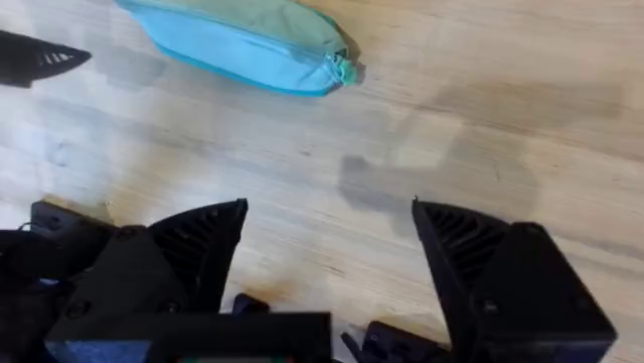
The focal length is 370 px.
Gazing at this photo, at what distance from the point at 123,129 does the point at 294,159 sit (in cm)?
23.6

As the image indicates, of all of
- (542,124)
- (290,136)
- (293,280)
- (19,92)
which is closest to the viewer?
(542,124)

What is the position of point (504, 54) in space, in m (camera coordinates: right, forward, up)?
(0.170, 0.350, 0.115)

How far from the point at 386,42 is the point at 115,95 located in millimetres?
346

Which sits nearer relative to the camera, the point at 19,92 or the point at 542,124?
the point at 542,124

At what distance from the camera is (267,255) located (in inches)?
17.85

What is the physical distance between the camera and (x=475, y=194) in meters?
0.38

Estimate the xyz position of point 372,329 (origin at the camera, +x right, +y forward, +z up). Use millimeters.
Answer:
(54, 428, -178)

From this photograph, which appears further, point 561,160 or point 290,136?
point 290,136

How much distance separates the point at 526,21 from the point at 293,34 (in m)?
0.22

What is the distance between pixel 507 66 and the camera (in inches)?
13.84

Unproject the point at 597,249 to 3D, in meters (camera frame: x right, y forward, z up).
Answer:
(0.264, 0.358, -0.072)

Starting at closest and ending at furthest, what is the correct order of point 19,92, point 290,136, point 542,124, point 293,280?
point 542,124 → point 290,136 → point 293,280 → point 19,92

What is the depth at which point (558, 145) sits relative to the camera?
1.153 feet

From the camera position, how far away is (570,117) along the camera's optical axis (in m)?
0.34

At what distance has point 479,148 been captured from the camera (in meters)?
0.37

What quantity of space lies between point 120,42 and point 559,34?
0.48 metres

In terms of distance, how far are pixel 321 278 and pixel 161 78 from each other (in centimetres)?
31.1

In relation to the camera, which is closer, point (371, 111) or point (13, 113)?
point (371, 111)

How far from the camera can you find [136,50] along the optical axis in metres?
0.45

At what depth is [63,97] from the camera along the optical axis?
491 mm

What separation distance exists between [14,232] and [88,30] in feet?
0.84

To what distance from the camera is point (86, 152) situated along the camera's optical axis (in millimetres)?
497
